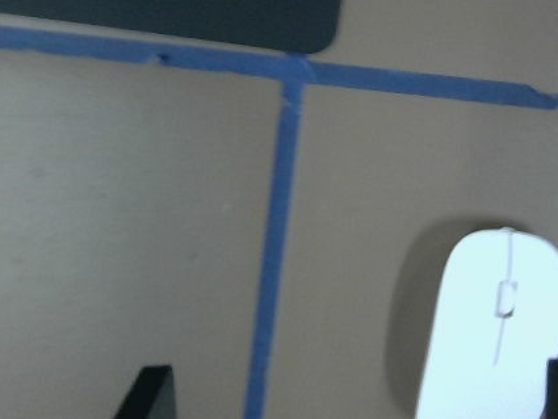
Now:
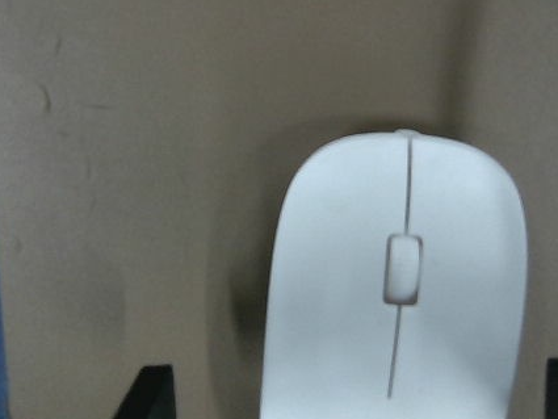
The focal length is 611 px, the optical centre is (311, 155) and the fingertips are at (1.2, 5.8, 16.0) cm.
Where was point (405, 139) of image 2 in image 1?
[508, 233]
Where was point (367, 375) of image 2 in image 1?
[483, 352]
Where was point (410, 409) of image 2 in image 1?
[505, 372]
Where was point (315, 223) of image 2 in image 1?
[463, 273]
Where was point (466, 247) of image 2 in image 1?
[538, 290]
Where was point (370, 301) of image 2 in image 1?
[488, 314]
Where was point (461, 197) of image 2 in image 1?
[536, 263]
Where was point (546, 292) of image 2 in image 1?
out of view
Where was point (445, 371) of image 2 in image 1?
[524, 353]
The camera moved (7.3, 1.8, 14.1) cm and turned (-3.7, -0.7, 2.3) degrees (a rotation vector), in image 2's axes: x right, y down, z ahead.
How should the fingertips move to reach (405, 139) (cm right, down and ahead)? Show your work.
Same point in image 1: (508, 233)
Lens distortion: small
Without the rotation = (508, 233) rotated by (3.7, 0.7, -2.3) degrees = (517, 185)
Disparity in x = 517 - 405 = 112 px
Pixels from centre = 517 - 311 = 206 px
Depth = (focal length * move right - pixels from centre * move ahead) / disparity = (611 * 7.3 - 206 * 14.1) / 112 = (4460.3 - 2904.6) / 112 = 1555.7 / 112 = 13.9 cm
Right of the camera = (x - centre x) * depth / focal length = (405 - 311) * 13.9 / 611 = 2.1 cm
Down from the camera = (y - centre y) * depth / focal length = (139 - 155) * 13.9 / 611 = -0.4 cm
From the fingertips = (right, down, depth) - fingertips = (2.1, -0.4, 13.9) - (1.2, 5.8, 16.0) = (0.9, -6.2, -2.1) cm
Between the fingers? no
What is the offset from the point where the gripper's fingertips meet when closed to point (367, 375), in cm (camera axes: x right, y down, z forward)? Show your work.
Same point in image 1: (483, 352)
Lens distortion: small
Without the rotation = (483, 352) rotated by (3.7, 0.7, -2.3) degrees = (495, 303)
Disparity in x = 495 - 367 = 128 px
Pixels from centre = 495 - 311 = 184 px
Depth = (focal length * move right - pixels from centre * move ahead) / disparity = (611 * 7.3 - 184 * 14.1) / 128 = (4460.3 - 2594.4) / 128 = 1865.9 / 128 = 14.6 cm
Right of the camera = (x - centre x) * depth / focal length = (367 - 311) * 14.6 / 611 = 1.3 cm
Down from the camera = (y - centre y) * depth / focal length = (375 - 155) * 14.6 / 611 = 5.3 cm
From the fingertips = (right, down, depth) - fingertips = (1.3, 5.3, 14.6) - (1.2, 5.8, 16.0) = (0.1, -0.5, -1.4) cm
Between the fingers? yes
